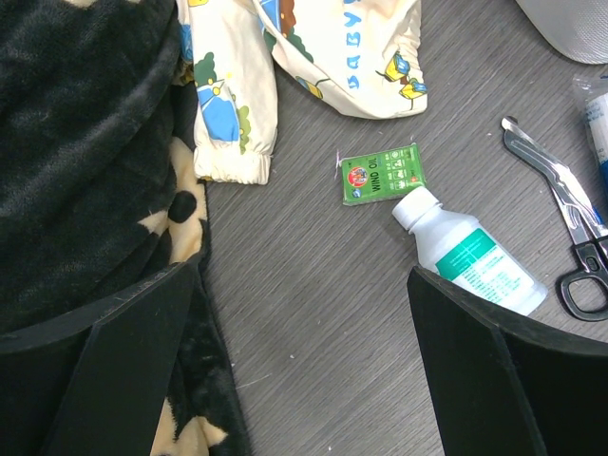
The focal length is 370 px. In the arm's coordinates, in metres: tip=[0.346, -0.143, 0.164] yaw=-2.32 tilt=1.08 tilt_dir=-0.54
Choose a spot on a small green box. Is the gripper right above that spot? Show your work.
Small green box: at (387, 175)
Where the gripper would land: (372, 280)
Offset right in the picture ~ 0.017 m
Offset up in the picture ~ 0.074 m
Picture right, in the arm's axes = (cos(yaw), sin(yaw)) = (cos(-2.32), sin(-2.32)) = (-0.681, -0.732)
Picture up, in the arm's axes = (-sin(yaw), cos(yaw)) = (0.732, -0.681)
Move = offset right * picture right + offset up * picture up = 0.017 * (-0.681, -0.732) + 0.074 * (0.732, -0.681) = (0.043, -0.063) m
Goal = tip + move = (0.346, -0.143) + (0.043, -0.063) = (0.389, -0.206) m
Distance to move = sqrt(0.043**2 + (-0.063)**2) = 0.076 m
Lined up (within 0.02 m)? 0.076 >= 0.02, so no
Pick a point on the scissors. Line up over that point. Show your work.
Scissors: at (587, 230)
Where the gripper would land: (372, 280)
Offset right in the picture ~ 0.141 m
Offset up in the picture ~ 0.031 m
Picture right, in the arm's axes = (cos(yaw), sin(yaw)) = (cos(-2.32), sin(-2.32)) = (-0.681, -0.732)
Picture up, in the arm's axes = (-sin(yaw), cos(yaw)) = (0.732, -0.681)
Move = offset right * picture right + offset up * picture up = 0.141 * (-0.681, -0.732) + 0.031 * (0.732, -0.681) = (-0.073, -0.124) m
Goal = tip + move = (0.346, -0.143) + (-0.073, -0.124) = (0.273, -0.267) m
Distance to move = sqrt((-0.073)**2 + (-0.124)**2) = 0.144 m
Lined up to begin with (within 0.02 m)? 0.144 >= 0.02, so no
